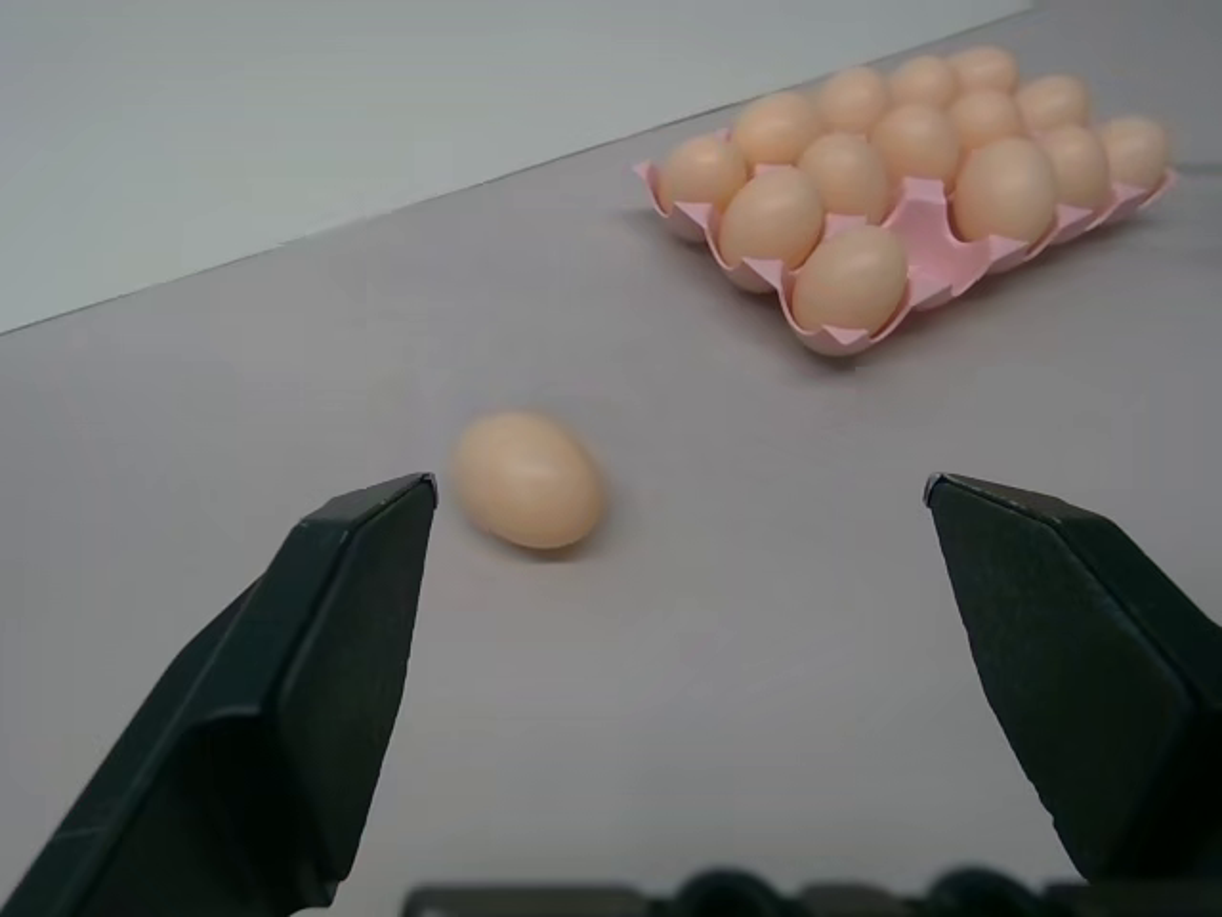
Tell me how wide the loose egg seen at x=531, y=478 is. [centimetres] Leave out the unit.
4.3

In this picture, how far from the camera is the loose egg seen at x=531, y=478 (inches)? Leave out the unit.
8.4

